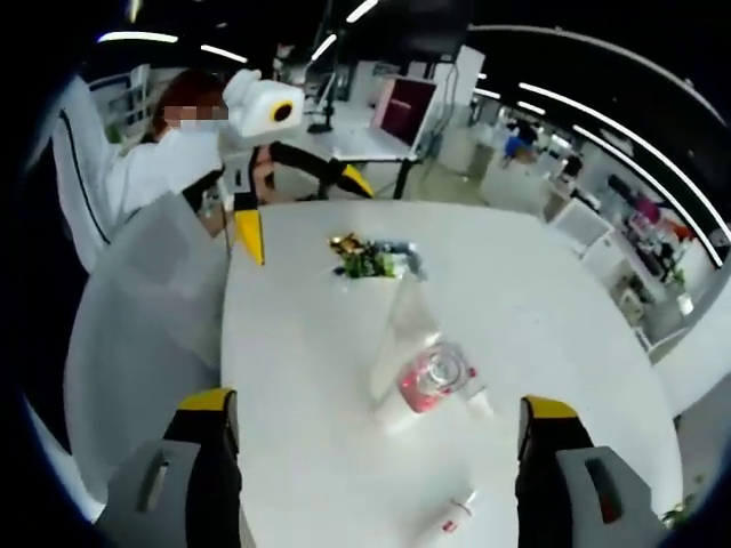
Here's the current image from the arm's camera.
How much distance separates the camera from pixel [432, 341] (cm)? The camera sees pixel [432, 341] at a depth of 17.6 centimetres.
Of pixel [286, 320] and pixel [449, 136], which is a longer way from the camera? In terms of distance to the camera, between pixel [286, 320] and pixel [449, 136] the larger belongs to pixel [449, 136].
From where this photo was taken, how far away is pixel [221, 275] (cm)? Looking through the camera, pixel [221, 275] is about 38.6 centimetres away.
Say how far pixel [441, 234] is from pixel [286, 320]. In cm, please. The estimated distance from pixel [286, 320] to pixel [441, 234] is 44.2 centimetres.
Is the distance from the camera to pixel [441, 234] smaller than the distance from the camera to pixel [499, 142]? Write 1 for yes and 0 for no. 1
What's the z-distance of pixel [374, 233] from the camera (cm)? The distance between the lens and pixel [374, 233] is 55.1 centimetres.
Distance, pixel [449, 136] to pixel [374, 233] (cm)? Between pixel [449, 136] and pixel [374, 233], the distance is 345.8 centimetres.
